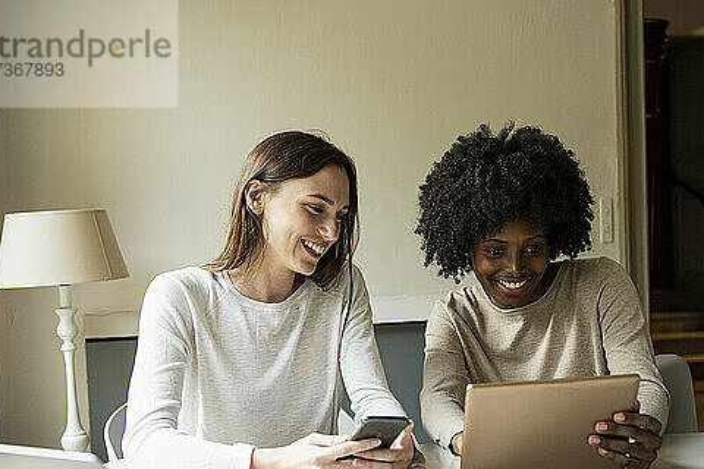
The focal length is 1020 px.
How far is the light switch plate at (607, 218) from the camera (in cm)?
348.8
